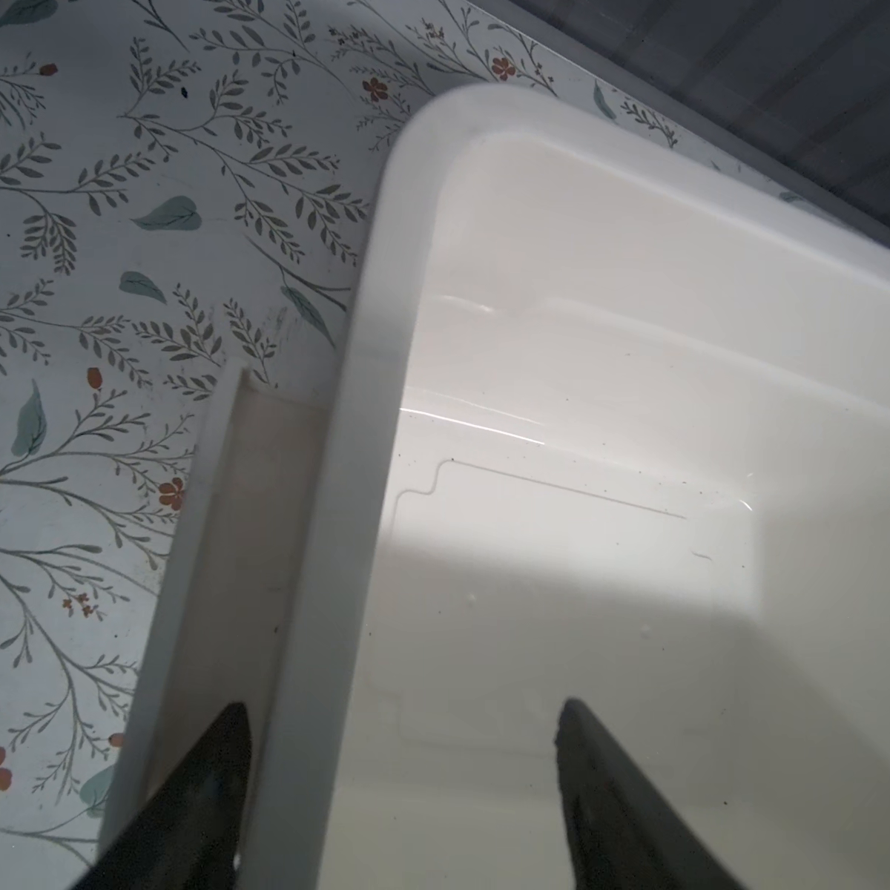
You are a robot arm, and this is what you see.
Q1. Compared with the jaws, is the white rectangular plastic tub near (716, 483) on the left or the right?
A1. right

Q2. Say the depth of the white rectangular plastic tub. In mm, please. Leave out the unit.
A2. 312

